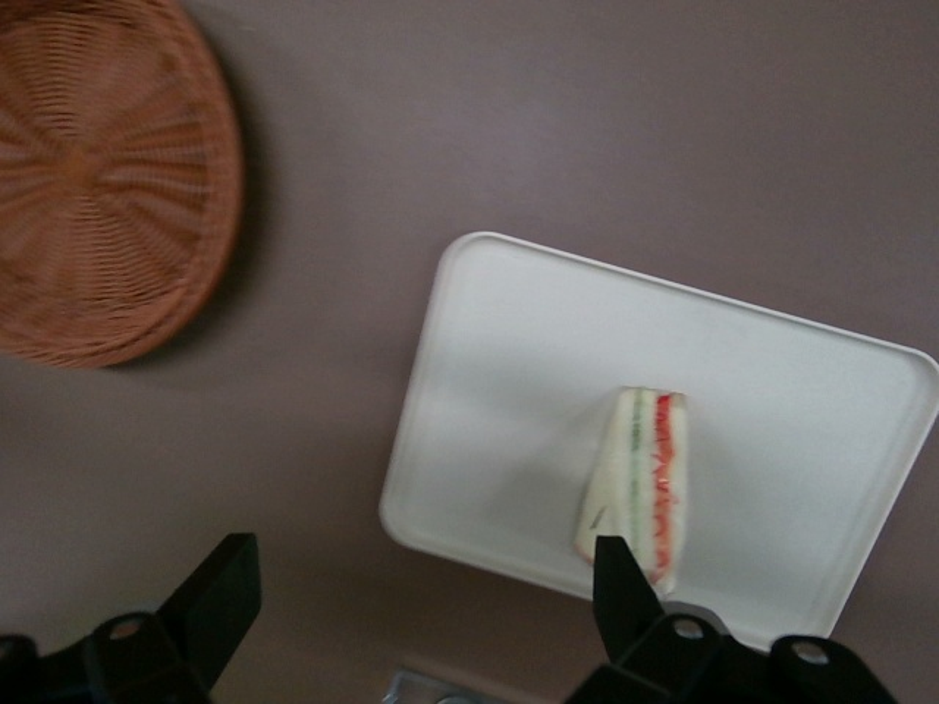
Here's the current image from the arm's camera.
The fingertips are 28.6 cm off the table.
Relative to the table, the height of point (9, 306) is 3.2 cm.
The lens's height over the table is 43.3 cm.
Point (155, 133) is 1.7 cm above the table.
